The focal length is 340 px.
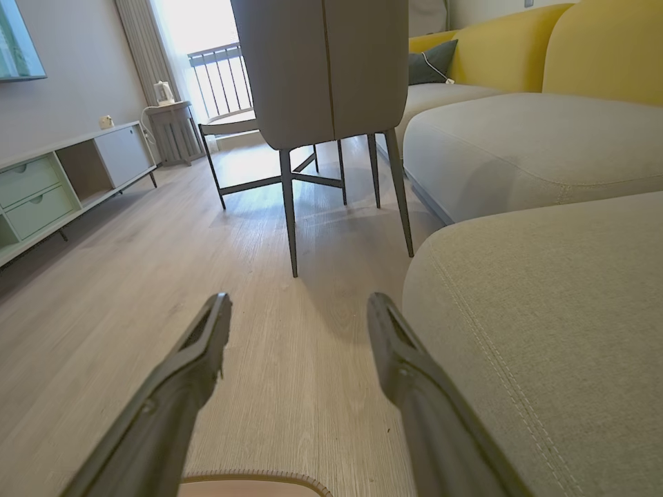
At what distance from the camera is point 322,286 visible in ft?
3.41

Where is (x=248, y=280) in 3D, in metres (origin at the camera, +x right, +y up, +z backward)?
(-0.281, -0.109, -1.134)

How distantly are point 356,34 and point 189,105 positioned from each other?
2.92 metres

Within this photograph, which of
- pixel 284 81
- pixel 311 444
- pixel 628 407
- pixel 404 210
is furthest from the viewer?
pixel 404 210

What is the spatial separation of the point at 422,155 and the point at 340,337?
813 mm

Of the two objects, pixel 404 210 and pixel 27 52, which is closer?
pixel 404 210

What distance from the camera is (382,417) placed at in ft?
2.10

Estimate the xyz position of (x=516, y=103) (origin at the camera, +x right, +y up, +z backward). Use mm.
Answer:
(575, 454, -1114)

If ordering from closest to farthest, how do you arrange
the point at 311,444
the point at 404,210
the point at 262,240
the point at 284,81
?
1. the point at 311,444
2. the point at 284,81
3. the point at 404,210
4. the point at 262,240

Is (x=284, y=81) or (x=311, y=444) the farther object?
(x=284, y=81)

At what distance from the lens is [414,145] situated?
4.631 feet

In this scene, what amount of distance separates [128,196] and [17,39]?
45.51 inches

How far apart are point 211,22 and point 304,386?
3.84 meters

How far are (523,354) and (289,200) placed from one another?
33.11 inches

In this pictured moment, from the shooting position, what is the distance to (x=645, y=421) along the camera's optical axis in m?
0.23

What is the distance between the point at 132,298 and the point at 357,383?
891mm

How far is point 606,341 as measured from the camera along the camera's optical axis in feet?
0.93

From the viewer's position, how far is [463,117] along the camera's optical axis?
1135mm

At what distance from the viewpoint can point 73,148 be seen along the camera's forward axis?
1861mm

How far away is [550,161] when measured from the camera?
2.255 feet

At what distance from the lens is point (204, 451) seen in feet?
2.02

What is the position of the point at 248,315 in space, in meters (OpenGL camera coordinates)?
(-0.239, -0.193, -0.966)

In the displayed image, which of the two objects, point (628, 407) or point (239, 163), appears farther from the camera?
point (239, 163)
